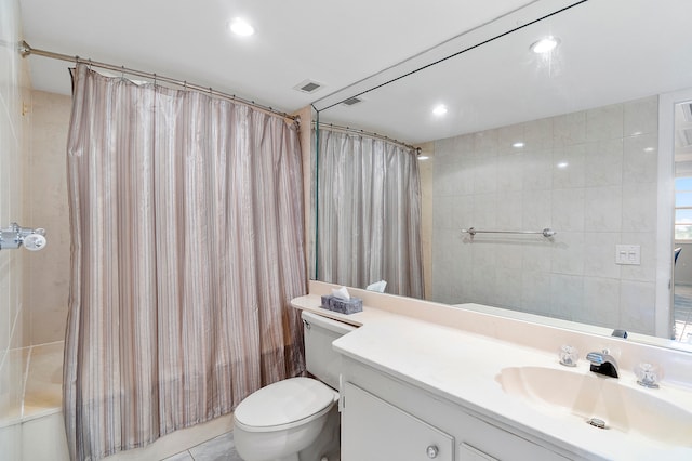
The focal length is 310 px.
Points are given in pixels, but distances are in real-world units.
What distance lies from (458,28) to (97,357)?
2.35 m

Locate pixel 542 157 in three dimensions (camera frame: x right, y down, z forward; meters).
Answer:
(0.87, -0.32, 1.38)

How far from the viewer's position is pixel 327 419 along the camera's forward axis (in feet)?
5.18

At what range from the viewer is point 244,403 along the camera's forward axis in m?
1.60

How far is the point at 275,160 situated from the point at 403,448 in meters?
1.86

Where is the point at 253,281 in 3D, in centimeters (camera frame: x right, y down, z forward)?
(-62, 34, 209)

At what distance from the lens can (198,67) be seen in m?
1.75

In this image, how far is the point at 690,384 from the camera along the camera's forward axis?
38.1 inches

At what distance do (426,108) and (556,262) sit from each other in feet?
3.52

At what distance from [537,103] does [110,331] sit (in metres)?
2.35

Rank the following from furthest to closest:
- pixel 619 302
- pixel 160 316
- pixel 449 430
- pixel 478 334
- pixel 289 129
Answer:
pixel 289 129
pixel 160 316
pixel 478 334
pixel 619 302
pixel 449 430

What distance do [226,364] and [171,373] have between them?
306 millimetres

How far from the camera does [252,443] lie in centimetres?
141

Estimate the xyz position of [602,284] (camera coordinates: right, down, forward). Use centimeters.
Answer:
(101, 21, 123)

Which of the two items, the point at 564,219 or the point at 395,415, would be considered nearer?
the point at 395,415

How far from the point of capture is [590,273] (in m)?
1.25

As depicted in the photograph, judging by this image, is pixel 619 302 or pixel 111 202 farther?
pixel 111 202

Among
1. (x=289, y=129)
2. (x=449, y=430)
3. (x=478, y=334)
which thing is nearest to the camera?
(x=449, y=430)

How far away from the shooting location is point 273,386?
1.76m

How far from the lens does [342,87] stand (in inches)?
80.2

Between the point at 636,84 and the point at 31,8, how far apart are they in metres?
2.42

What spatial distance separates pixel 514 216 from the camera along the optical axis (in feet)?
4.83
